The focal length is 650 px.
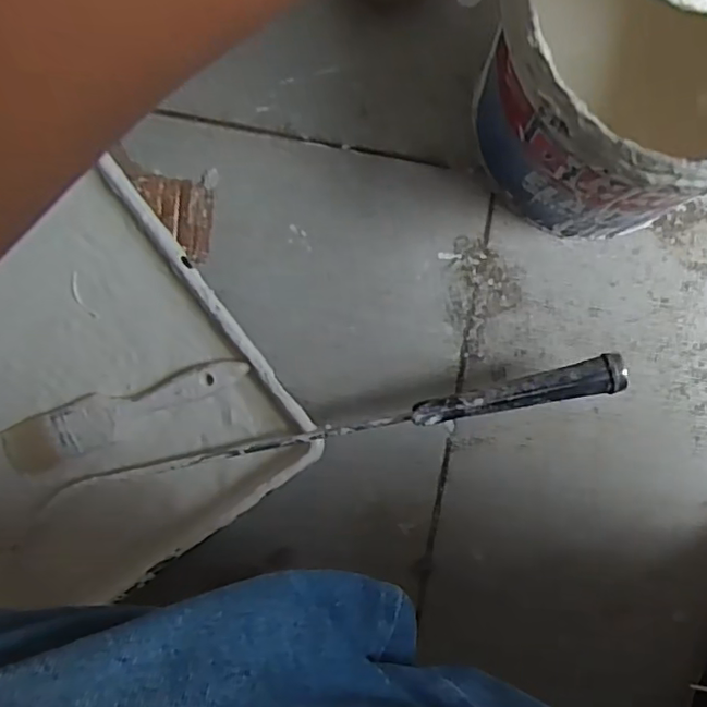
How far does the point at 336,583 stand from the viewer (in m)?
0.252

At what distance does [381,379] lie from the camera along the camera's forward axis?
0.505 m

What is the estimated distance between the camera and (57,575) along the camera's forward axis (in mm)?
470

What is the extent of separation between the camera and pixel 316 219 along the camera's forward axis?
50.7cm

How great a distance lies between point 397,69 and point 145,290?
239mm

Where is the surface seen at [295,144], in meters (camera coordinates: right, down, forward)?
(-0.039, -0.149, 0.505)

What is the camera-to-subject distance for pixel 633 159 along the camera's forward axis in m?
0.311

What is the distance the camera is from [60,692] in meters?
0.156

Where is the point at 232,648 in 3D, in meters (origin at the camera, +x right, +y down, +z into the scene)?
(-0.035, 0.086, 0.185)

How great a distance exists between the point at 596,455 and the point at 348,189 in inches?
10.97

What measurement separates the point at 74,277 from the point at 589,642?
1.600 ft

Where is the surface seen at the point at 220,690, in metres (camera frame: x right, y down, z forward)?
(-0.036, 0.093, 0.174)

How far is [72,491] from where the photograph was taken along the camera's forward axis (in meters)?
0.474

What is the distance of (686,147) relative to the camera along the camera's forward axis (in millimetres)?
478

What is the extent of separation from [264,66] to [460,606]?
0.435 meters

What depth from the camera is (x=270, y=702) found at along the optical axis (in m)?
0.177

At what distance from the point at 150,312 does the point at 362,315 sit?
0.497 ft

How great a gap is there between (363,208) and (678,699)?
0.462 m
